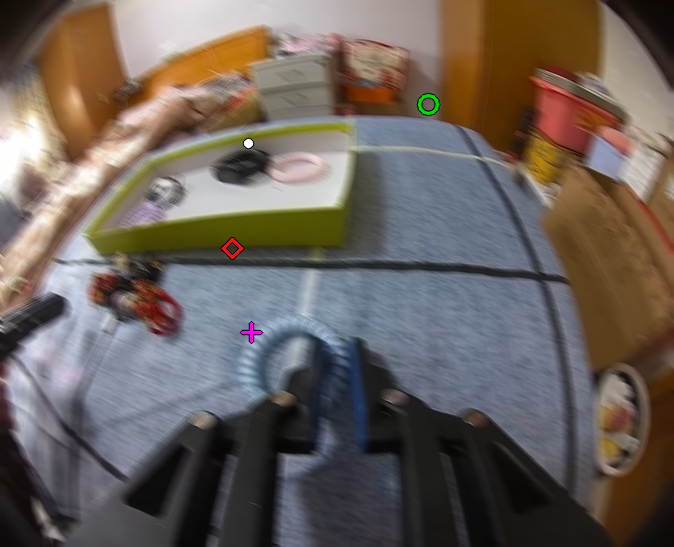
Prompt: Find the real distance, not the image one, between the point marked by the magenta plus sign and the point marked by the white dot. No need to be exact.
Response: ~0.22 metres

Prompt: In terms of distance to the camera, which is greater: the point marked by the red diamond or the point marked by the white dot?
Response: The point marked by the white dot is further away.

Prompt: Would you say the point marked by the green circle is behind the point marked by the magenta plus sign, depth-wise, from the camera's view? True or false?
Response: True.

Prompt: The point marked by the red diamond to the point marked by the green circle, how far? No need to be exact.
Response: About 1.76 metres, straight-line.

